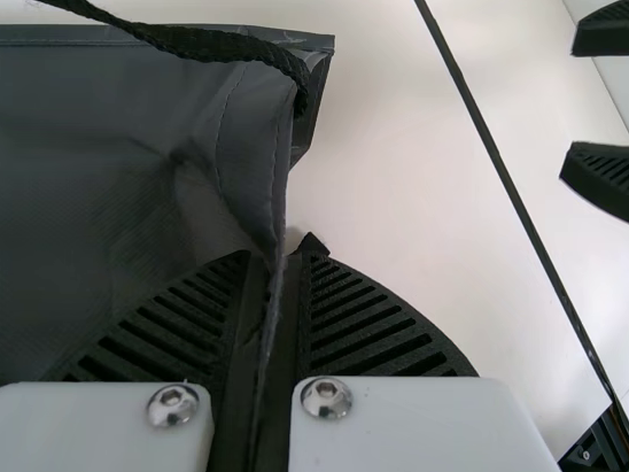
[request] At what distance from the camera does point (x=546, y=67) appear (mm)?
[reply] 603 mm
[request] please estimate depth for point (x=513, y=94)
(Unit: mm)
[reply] 553 mm
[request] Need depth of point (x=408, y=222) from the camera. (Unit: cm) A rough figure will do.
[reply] 43 cm
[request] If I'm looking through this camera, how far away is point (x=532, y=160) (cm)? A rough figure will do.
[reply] 54 cm
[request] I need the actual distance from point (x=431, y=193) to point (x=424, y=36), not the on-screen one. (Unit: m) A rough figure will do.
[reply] 0.19 m
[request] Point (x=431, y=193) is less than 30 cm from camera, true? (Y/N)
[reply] N
